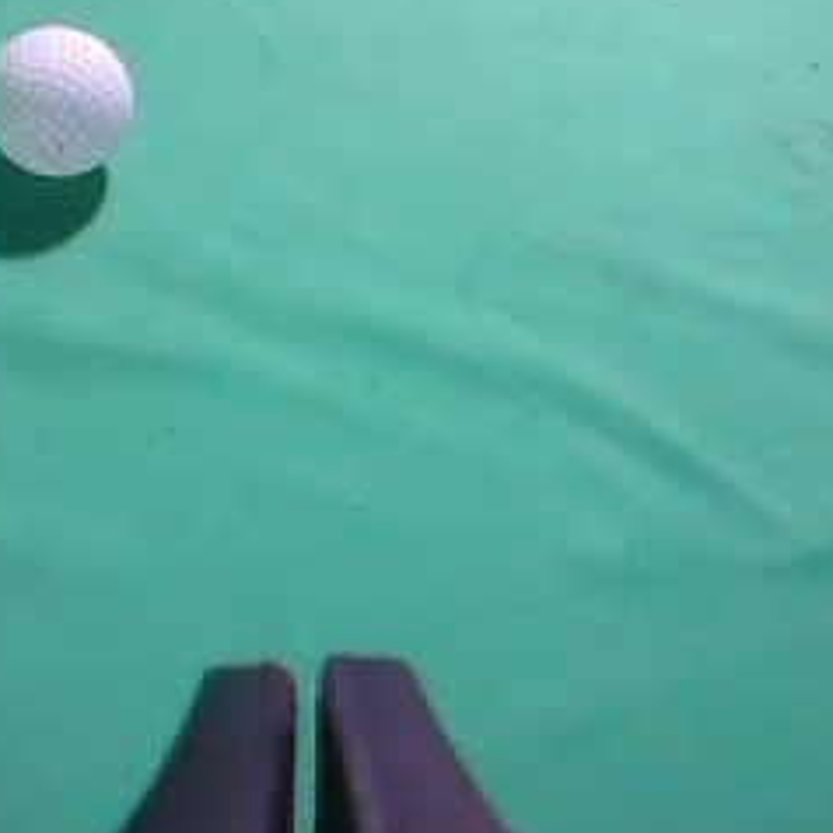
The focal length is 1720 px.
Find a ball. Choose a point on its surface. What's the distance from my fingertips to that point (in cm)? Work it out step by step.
Where the fingertips would meet: pixel (319, 793), depth: about 12.0 cm
Ball: pixel (57, 85), depth: about 44.1 cm
Ahead = object depth - fingertip depth = 44.1 - 12.0 = 32.1 cm
Right of the fingertips: about -6.1 cm
Down from the fingertips: about -9.7 cm
Total distance = sqrt(ahead^2 + right^2 + down^2) = sqrt(32.1^2 + (-6.1)^2 + (-9.7)^2) = 34.1 cm
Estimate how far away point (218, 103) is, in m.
0.50
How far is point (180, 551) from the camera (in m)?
0.39
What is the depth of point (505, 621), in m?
0.38
